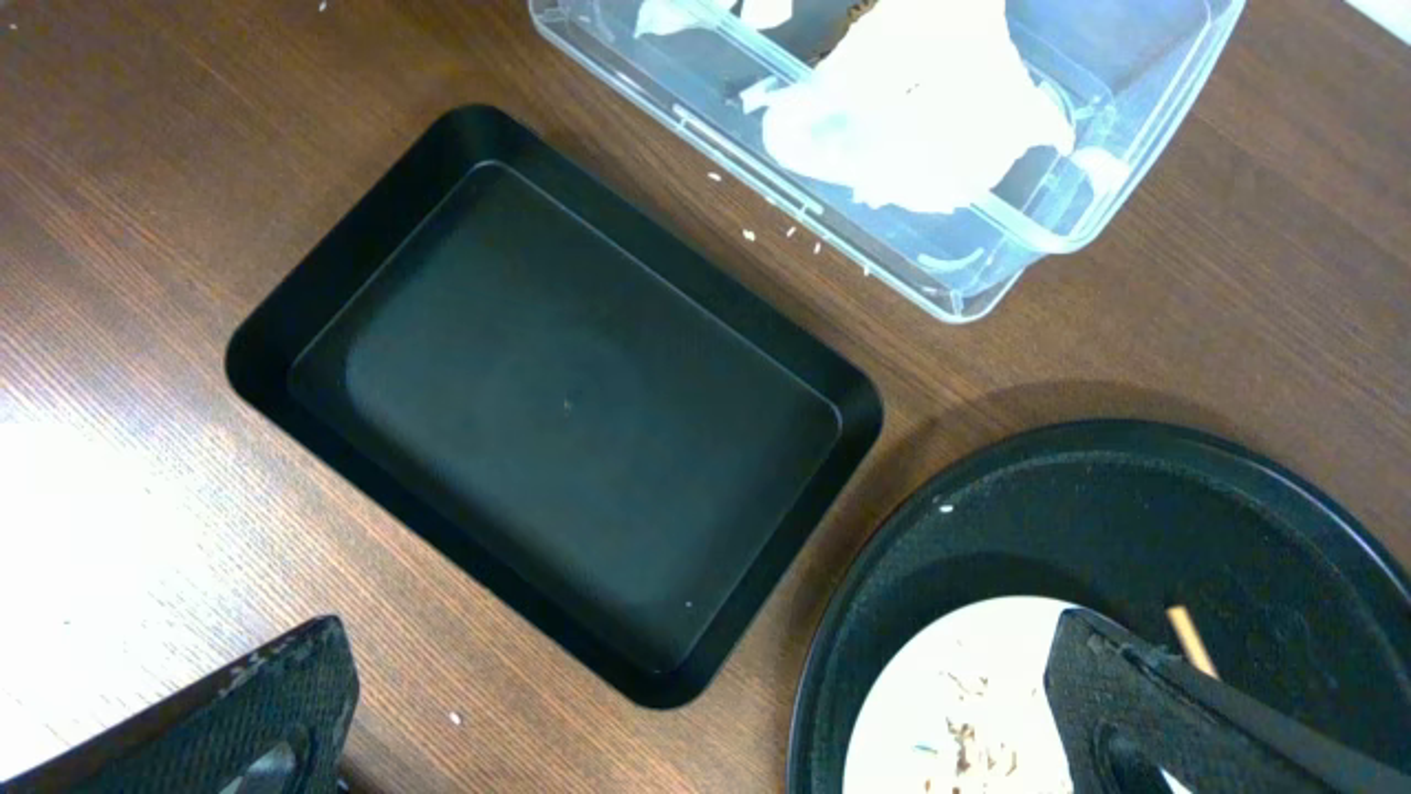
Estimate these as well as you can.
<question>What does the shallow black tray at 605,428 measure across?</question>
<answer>7.8 inches</answer>
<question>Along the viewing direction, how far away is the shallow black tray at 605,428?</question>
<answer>14.7 inches</answer>
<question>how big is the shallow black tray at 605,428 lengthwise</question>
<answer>11.0 inches</answer>
